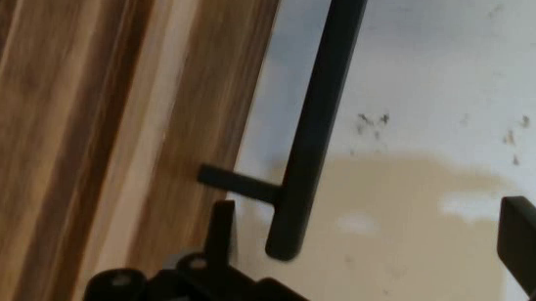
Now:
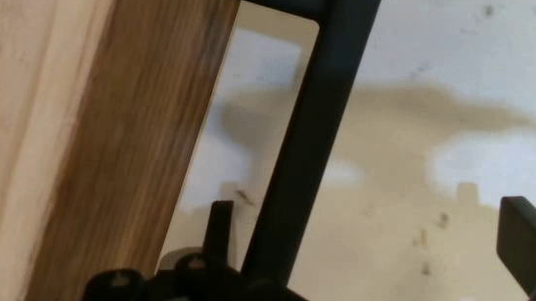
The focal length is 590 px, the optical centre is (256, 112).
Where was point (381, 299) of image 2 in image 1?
[479, 184]
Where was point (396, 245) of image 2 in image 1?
[488, 143]
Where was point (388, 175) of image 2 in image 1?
[478, 91]
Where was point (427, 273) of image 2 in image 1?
[515, 161]
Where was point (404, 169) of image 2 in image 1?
[490, 85]
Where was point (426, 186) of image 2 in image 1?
[509, 96]
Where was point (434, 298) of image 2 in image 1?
[522, 180]
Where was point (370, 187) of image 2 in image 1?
[464, 101]
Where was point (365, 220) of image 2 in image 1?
[462, 126]
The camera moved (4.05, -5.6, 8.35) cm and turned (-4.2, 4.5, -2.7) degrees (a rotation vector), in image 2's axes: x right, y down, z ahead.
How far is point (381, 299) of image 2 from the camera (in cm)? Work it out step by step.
Match in image 1: (479, 184)
Lens distortion: small
With the camera's turn undone = (479, 184) rotated by (4.2, -4.5, 2.7) degrees = (424, 148)
Shift in y = 148 - 299 = -151 px
Pixels from centre = 148 - 112 = 36 px
Depth = (focal length * move down - pixels from centre * move ahead) / shift = (590 * (-5.6) - 36 * 8.35) / (-151) = (-3304 - 300.6) / (-151) = -3604.6 / (-151) = 23.9 cm
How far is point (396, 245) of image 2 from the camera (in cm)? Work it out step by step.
Match in image 1: (488, 143)
Lens distortion: small
With the camera's turn undone = (488, 143) rotated by (4.2, -4.5, 2.7) degrees = (435, 109)
Shift in y = 109 - 245 = -136 px
Pixels from centre = 109 - 112 = -3 px
Depth = (focal length * move down - pixels from centre * move ahead) / shift = (590 * (-5.6) - (-3) * 8.35) / (-136) = (-3304 - (-25.05)) / (-136) = -3278.95 / (-136) = 24.1 cm
